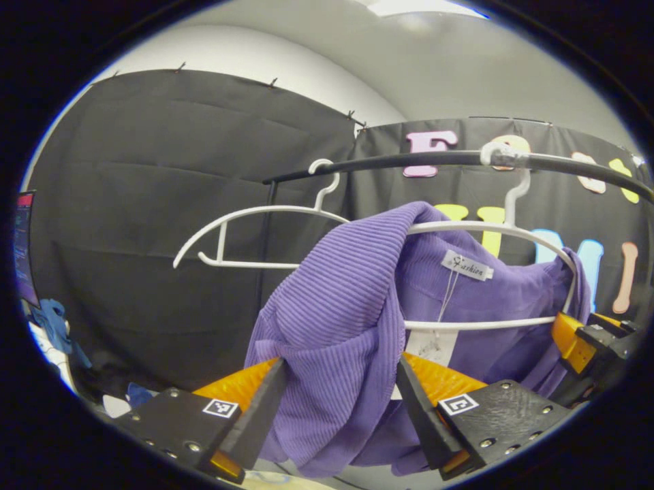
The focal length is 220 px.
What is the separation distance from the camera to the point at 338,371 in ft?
0.352

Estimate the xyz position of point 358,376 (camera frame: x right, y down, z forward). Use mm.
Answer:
(19, 90, 109)

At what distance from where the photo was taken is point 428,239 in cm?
14.5

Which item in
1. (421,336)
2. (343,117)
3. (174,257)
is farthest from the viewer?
(343,117)

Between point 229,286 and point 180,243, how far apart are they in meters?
0.302

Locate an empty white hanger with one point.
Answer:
[250, 231]

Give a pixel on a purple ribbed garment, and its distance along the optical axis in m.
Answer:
[338, 320], 0.111 m

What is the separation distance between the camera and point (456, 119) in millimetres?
823

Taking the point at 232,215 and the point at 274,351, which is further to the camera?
the point at 232,215

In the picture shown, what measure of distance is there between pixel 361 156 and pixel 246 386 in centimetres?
128.5

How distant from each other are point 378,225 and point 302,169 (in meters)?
1.029

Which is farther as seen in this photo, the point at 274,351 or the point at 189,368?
the point at 189,368

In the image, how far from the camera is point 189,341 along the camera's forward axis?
0.757m

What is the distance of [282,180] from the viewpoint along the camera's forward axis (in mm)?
454

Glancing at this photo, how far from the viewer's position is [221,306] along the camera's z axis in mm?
857

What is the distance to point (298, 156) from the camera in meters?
1.043

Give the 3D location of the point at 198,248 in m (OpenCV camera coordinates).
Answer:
(-0.533, 0.012, 0.792)

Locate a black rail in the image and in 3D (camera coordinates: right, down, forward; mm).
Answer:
(413, 160), at (101, -113, 222)

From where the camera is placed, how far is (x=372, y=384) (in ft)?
0.363

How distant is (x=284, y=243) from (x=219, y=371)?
0.840 metres
